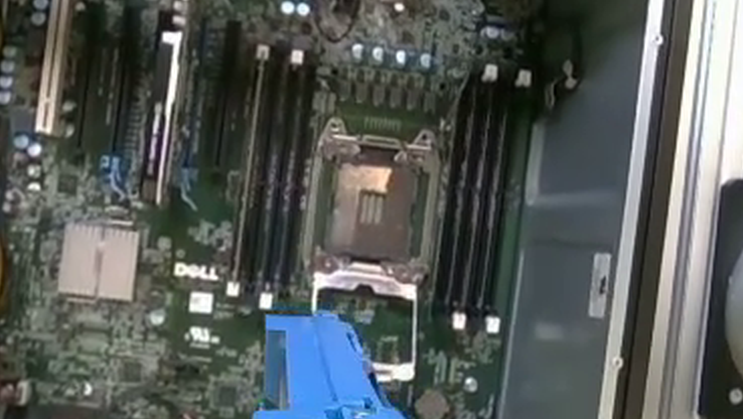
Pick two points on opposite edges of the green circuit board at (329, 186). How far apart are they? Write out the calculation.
Physical size: about 30.9 cm
Edges: (4, 152), (519, 206)
Size in pixels = sqrt((519 - 4)^2 + (206 - 152)^2) = 518 px
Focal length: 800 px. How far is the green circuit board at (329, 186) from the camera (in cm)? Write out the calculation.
Depth = focal length * physical size / size in pixels = 800 * 30.9 / 518 = 47.7 cm
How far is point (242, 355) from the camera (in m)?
0.480
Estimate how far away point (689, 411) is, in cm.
52.1
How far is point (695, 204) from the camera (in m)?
0.522
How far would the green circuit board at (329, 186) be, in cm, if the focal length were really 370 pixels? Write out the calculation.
Depth = focal length * physical size / size in pixels = 370 * 30.9 / 518 = 22.1 cm
